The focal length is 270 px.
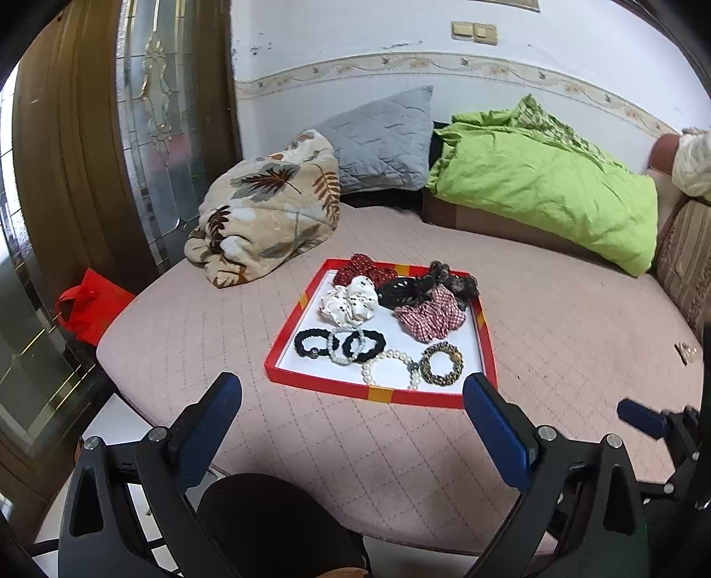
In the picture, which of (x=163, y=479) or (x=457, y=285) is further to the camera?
(x=457, y=285)

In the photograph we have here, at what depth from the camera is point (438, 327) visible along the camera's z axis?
1.136ft

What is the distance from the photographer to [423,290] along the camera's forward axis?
15.12 inches

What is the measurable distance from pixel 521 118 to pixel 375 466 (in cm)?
98.1

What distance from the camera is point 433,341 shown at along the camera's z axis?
1.145ft

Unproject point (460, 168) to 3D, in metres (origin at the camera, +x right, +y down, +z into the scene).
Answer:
(0.265, -0.321, 0.588)

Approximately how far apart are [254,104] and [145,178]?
64.4cm

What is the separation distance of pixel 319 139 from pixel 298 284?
0.558 meters

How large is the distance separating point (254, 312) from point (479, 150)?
64.0cm

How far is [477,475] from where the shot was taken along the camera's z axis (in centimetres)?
20.7

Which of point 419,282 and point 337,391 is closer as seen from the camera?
point 337,391

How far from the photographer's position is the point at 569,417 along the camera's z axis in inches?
9.13

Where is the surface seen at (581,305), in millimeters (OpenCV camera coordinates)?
(458, 16, 408)

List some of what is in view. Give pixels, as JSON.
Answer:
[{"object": "white pearl bracelet", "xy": [390, 369]}, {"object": "white floor", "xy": [415, 559]}, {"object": "gold-and-black beaded bracelet", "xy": [441, 363]}]

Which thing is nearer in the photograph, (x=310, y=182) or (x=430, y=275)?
(x=430, y=275)

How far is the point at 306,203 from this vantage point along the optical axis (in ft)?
1.833

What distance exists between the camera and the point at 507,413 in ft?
0.256

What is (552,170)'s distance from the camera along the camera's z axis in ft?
1.670
